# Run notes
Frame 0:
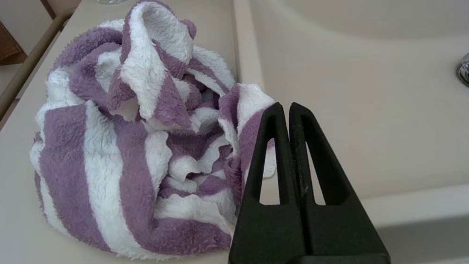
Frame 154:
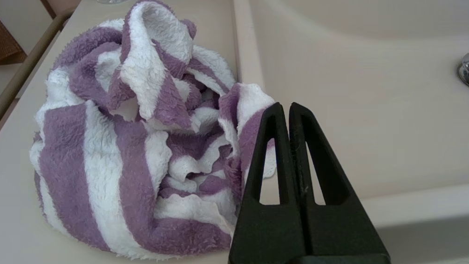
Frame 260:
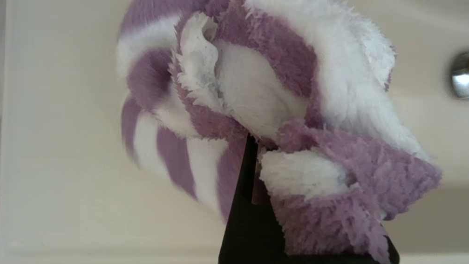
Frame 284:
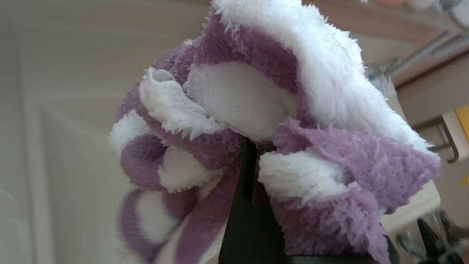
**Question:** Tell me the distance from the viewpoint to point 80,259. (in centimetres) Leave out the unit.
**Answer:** 44.4

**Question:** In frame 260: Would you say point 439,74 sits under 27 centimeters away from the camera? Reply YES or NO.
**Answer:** NO

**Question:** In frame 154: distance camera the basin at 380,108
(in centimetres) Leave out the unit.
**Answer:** 31.3

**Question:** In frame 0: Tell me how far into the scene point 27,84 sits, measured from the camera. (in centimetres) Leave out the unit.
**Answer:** 33.4

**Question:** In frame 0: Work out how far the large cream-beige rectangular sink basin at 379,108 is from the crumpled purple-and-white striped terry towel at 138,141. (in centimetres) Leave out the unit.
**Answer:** 24.7

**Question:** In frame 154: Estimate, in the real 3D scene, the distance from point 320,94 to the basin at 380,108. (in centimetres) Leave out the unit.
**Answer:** 6.6

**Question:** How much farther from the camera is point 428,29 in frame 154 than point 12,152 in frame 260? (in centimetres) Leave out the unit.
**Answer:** 11.2

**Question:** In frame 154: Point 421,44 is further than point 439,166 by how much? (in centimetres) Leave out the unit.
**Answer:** 12.1

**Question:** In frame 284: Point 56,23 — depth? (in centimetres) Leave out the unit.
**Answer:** 45.0

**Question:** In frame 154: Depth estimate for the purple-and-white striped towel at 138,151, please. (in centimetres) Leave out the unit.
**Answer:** 19.6

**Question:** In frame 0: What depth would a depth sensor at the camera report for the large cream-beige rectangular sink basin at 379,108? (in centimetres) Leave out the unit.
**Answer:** 31.4

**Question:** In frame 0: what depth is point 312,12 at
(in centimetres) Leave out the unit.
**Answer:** 38.4

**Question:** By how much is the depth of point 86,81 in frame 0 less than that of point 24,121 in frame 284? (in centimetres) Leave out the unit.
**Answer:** 22.5

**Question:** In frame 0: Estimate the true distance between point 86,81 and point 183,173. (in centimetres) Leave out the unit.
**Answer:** 10.9

